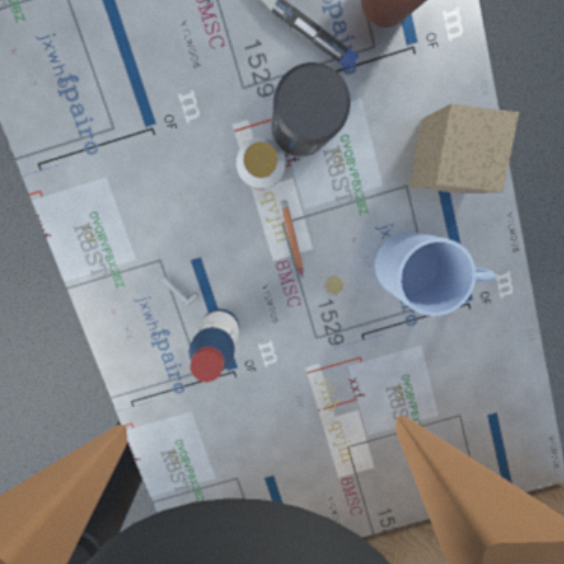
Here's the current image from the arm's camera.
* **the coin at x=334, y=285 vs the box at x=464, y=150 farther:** coin
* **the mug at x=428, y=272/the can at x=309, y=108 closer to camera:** can
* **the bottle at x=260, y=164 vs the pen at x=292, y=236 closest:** bottle
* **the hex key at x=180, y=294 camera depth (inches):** 20.5
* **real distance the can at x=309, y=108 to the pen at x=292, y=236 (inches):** 6.4
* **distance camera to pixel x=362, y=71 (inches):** 19.3
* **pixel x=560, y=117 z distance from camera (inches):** 47.0
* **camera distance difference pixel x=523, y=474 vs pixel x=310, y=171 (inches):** 3.1
